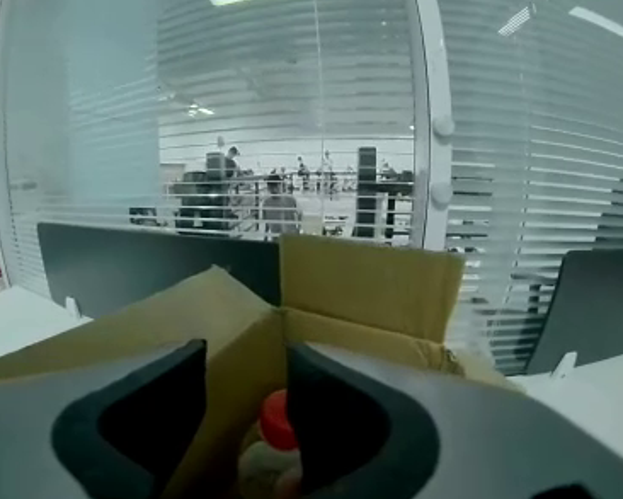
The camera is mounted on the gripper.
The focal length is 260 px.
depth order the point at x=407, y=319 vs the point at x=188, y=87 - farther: the point at x=188, y=87
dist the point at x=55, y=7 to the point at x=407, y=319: 104.4 cm
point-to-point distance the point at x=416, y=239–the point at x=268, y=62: 37.6 cm
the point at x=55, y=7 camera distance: 28.2 cm
